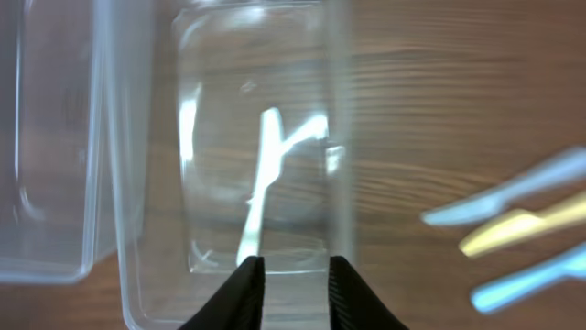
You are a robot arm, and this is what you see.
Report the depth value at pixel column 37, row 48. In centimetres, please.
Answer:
34.2
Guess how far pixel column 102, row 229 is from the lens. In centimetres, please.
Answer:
34.6
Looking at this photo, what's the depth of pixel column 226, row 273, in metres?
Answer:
0.336
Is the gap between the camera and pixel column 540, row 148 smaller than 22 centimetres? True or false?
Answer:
false
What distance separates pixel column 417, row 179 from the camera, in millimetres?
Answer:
313
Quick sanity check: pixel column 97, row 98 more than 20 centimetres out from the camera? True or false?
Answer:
true
